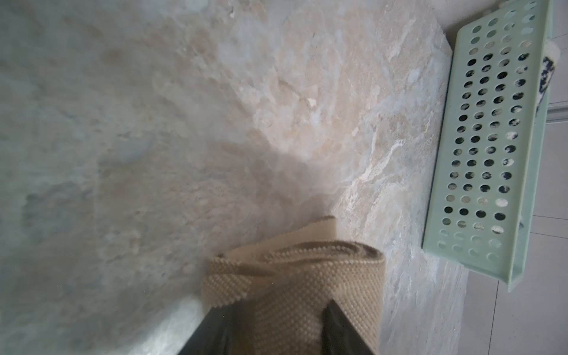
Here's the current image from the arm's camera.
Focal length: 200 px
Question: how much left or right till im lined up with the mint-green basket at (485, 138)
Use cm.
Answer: Roughly 25.6 cm to the right.

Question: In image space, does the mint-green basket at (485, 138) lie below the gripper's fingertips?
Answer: No.

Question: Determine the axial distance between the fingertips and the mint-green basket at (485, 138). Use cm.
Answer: Estimated 17.9 cm.

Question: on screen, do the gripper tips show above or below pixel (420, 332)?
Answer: In the photo, the gripper tips are above pixel (420, 332).

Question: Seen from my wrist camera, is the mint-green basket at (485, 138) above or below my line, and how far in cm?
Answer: Roughly 2.5 cm up.

